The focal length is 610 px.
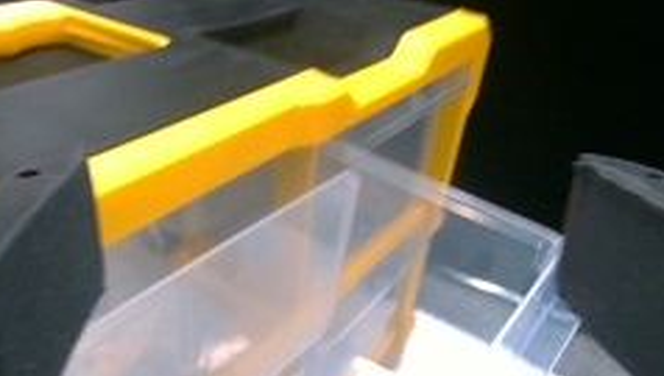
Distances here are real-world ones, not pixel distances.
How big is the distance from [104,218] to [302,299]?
8.5 cm

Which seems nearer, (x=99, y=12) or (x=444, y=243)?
(x=444, y=243)

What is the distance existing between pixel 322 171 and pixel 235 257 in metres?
0.053

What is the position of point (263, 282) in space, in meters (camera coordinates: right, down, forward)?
(-0.021, 0.028, 0.179)

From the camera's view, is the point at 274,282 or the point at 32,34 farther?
the point at 32,34

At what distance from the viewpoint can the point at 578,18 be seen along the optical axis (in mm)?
778

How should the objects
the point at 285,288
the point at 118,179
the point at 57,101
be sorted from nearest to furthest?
the point at 118,179 → the point at 57,101 → the point at 285,288

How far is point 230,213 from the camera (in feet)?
0.623

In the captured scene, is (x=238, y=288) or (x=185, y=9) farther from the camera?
(x=185, y=9)

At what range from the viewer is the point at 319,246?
199mm

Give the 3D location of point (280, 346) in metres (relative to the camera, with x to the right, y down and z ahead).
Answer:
(-0.018, 0.054, 0.201)

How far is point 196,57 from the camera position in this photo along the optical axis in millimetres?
210

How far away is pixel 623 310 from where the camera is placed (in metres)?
0.095

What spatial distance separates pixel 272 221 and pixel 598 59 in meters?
0.726

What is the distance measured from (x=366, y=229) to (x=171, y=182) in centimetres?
8.0

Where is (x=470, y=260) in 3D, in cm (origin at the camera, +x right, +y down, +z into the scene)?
(4.2, 2.3, 19.0)

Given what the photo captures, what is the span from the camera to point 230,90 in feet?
0.614

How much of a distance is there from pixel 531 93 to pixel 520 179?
123 mm

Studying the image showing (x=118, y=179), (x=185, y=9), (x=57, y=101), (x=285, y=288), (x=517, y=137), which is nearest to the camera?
(x=118, y=179)

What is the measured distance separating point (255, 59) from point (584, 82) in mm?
691

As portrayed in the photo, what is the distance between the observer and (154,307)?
5.57 inches

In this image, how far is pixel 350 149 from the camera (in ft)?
0.672

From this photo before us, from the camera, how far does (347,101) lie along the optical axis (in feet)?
0.673
